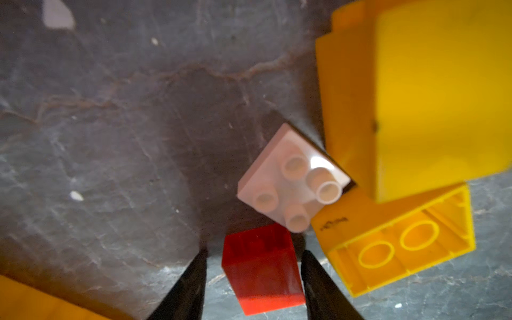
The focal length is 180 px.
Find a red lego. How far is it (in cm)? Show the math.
Position in the image: (260, 268)
Opposite edges: (227, 277), (296, 262)
Span in the image = √((296 - 227)² + (277 - 262)²) = 71 px
True span ≈ 3.1 cm
Depth = focal length × true span / span in the image = 180 × 3.1 / 71 = 7.9 cm
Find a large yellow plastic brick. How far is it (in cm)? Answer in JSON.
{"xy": [408, 41], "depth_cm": 3.2}
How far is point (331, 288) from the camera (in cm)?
6.8
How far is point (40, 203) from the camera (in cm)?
7.8
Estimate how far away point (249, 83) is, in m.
0.062
